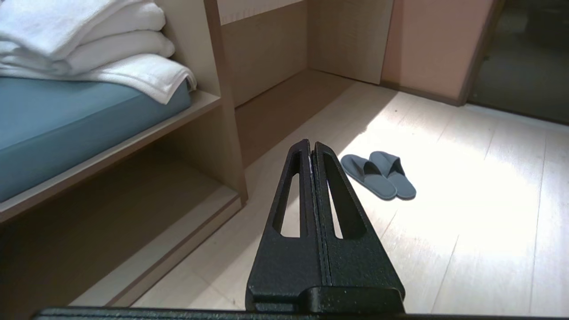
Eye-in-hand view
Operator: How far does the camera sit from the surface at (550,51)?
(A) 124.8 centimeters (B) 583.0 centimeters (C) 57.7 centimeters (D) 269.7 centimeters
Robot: (A) 124.8 centimeters
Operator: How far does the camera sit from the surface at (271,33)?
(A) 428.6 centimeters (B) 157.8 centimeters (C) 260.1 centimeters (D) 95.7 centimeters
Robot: (B) 157.8 centimeters
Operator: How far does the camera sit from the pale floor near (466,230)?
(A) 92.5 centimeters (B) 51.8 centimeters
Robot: (A) 92.5 centimeters
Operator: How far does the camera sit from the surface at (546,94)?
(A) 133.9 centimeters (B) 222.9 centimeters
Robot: (A) 133.9 centimeters
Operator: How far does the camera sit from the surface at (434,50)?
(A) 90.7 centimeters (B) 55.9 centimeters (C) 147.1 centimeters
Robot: (C) 147.1 centimeters
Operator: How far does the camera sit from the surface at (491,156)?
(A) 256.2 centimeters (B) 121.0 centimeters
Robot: (B) 121.0 centimeters
